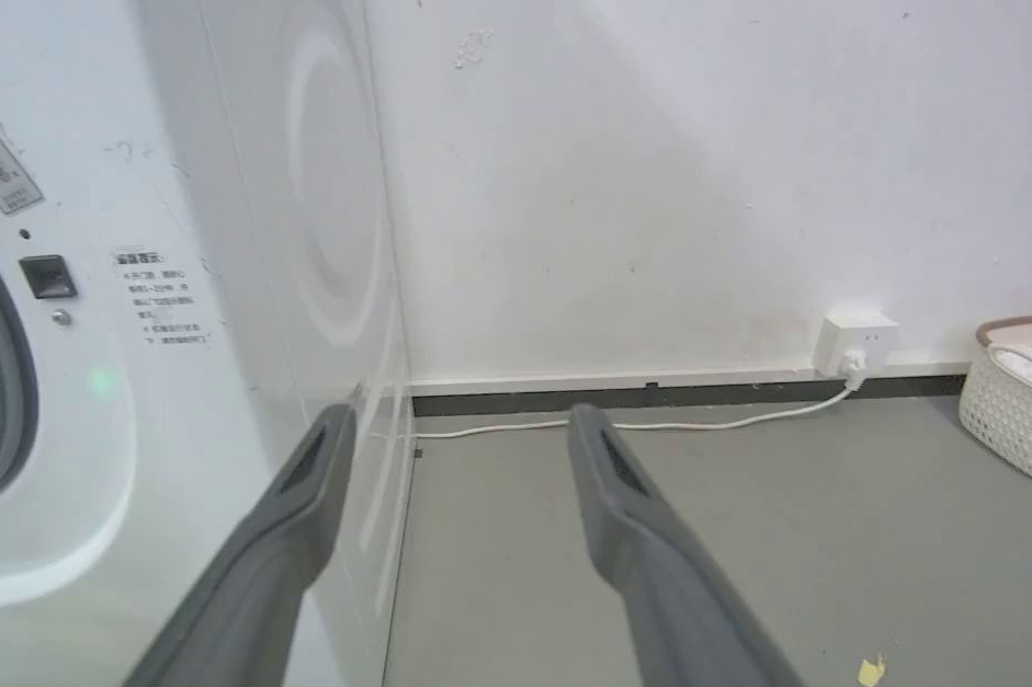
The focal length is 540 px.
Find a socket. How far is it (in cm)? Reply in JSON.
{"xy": [851, 330], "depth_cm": 79.7}
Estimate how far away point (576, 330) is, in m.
0.84
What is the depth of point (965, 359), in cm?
84.6
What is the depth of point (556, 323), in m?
0.83
